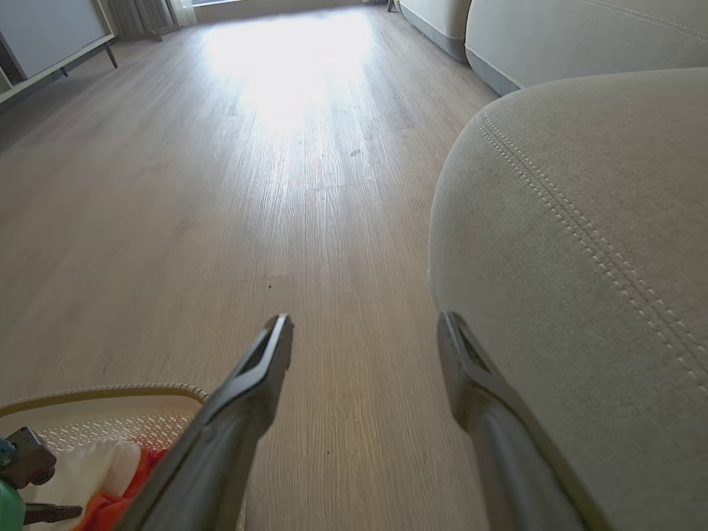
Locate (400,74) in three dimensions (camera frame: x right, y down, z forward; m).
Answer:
(0.193, -0.786, 1.484)

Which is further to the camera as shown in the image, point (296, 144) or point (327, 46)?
point (327, 46)

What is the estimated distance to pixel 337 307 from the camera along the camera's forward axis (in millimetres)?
620

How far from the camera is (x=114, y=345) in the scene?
2.016ft

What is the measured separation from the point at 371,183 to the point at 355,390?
0.544 meters

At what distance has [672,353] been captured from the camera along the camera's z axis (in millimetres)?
144

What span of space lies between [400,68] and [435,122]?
1.937 feet

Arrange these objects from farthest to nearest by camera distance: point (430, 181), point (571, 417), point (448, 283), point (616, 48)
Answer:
point (430, 181), point (616, 48), point (448, 283), point (571, 417)

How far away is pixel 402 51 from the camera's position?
5.674ft

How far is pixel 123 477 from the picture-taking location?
1.156 ft

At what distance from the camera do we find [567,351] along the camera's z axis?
0.630 ft

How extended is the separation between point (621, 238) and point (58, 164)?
5.051ft

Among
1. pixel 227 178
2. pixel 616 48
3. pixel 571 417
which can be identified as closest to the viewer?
pixel 571 417

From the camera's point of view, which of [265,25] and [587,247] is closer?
[587,247]

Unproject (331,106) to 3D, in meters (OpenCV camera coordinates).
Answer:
(-0.080, -0.571, 1.303)

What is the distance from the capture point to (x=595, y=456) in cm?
17.0

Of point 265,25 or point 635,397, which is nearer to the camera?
point 635,397

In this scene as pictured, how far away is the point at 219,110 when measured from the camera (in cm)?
139.8

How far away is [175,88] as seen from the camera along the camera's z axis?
1.680 m

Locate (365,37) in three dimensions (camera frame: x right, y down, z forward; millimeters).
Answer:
(65, -1286, 2032)

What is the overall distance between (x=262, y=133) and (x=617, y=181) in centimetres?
115.7

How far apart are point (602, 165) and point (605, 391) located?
0.435 feet

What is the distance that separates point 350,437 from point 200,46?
2654mm
